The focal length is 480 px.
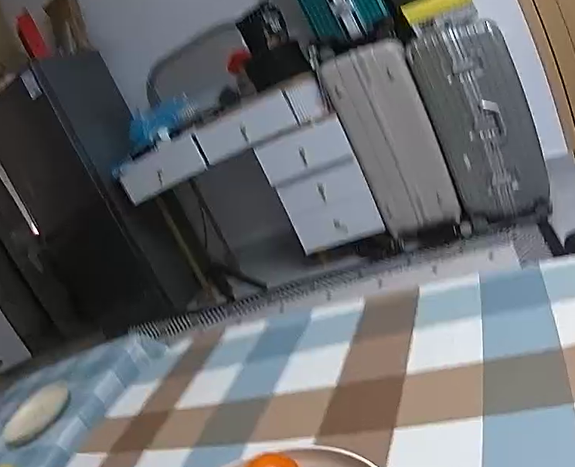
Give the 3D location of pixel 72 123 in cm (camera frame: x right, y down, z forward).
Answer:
(-95.5, -55.0, 196.7)

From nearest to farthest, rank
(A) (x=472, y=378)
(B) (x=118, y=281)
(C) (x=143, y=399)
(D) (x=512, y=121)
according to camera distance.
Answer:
(A) (x=472, y=378) < (C) (x=143, y=399) < (D) (x=512, y=121) < (B) (x=118, y=281)

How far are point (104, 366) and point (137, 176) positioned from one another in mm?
1151

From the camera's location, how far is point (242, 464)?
30.4 cm

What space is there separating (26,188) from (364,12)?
175.6cm

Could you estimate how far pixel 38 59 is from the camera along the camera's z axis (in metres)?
1.885

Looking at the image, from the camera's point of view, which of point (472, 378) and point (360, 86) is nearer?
point (472, 378)

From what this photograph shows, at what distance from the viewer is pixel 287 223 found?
7.796ft

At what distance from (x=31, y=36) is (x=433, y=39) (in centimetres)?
196.0

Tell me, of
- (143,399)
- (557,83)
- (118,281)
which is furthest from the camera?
(118,281)

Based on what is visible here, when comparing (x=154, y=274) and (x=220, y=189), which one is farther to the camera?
(x=220, y=189)

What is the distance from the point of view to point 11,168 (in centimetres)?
212.7

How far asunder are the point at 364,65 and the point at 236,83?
2.328ft

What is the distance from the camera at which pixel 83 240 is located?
2.188m

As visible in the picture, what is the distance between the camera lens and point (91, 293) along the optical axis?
7.647 feet

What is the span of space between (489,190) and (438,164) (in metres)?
0.204

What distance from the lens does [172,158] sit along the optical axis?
1.892 m

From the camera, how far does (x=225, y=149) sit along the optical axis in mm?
1841

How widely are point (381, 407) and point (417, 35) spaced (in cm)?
154.8

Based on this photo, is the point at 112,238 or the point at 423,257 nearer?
the point at 423,257

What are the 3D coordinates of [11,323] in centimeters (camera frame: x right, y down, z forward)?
(-181.6, 48.2, 269.7)

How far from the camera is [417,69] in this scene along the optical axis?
1.555 m

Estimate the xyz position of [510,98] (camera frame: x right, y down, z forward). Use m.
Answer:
(0.742, -0.506, 1.465)
